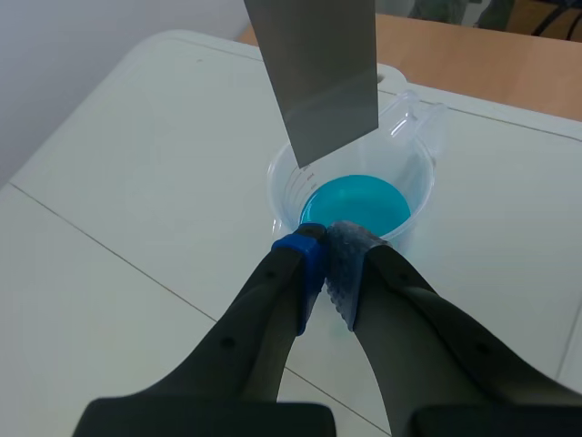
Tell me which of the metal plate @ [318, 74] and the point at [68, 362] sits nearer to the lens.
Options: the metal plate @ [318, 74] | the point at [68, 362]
the metal plate @ [318, 74]
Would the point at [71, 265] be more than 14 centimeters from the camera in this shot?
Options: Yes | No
Yes
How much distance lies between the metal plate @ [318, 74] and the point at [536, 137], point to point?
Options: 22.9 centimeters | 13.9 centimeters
22.9 centimeters
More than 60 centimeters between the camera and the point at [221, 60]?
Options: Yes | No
No
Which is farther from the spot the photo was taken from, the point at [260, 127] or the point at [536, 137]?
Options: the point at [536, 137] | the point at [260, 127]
the point at [260, 127]
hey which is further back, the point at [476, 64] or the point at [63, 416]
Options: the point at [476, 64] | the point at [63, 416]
the point at [476, 64]
